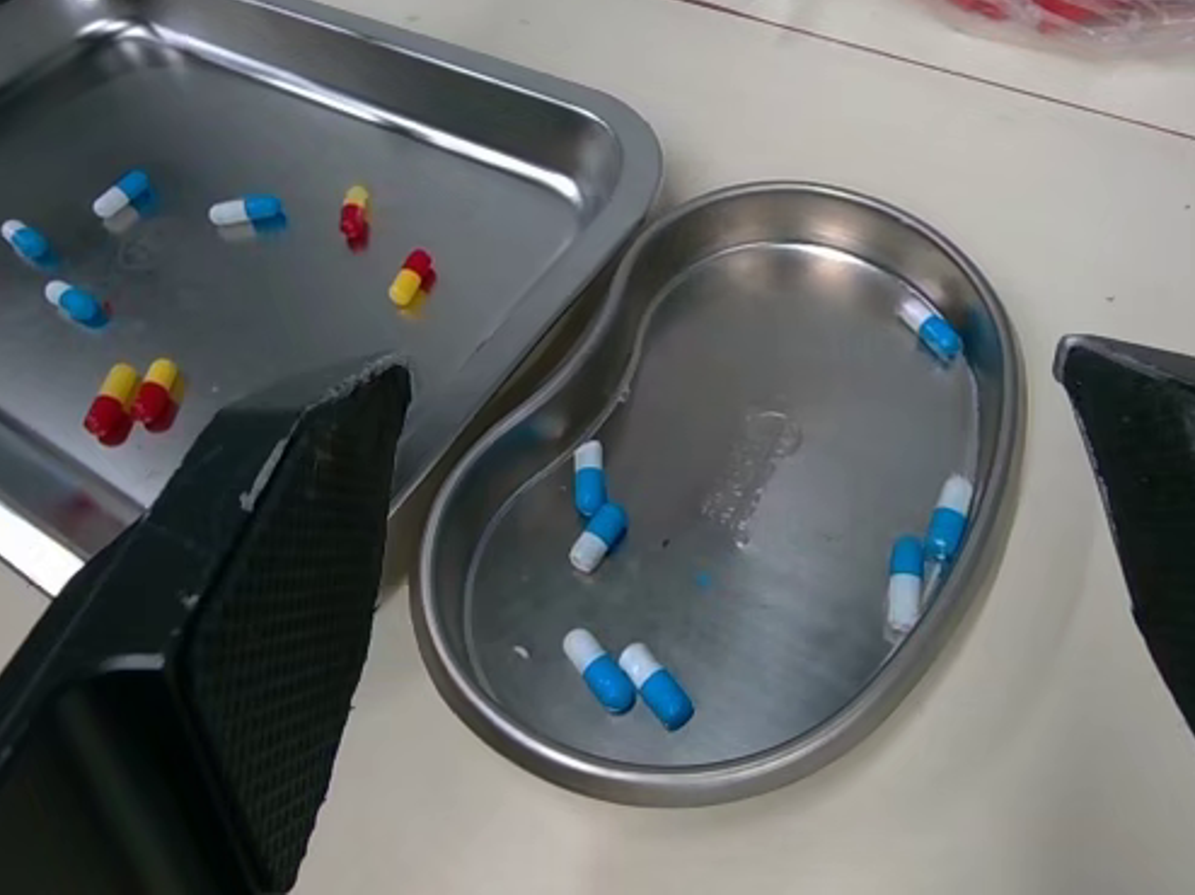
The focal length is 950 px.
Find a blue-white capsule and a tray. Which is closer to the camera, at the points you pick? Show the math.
Blue-white capsule: pixel (608, 526), depth ≈ 22.5 cm
Tray: pixel (780, 429), depth ≈ 24.9 cm
Depths: 22.5 < 24.9
Answer: blue-white capsule
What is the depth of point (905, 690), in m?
0.19
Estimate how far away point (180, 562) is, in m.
0.06
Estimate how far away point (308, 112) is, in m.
0.36
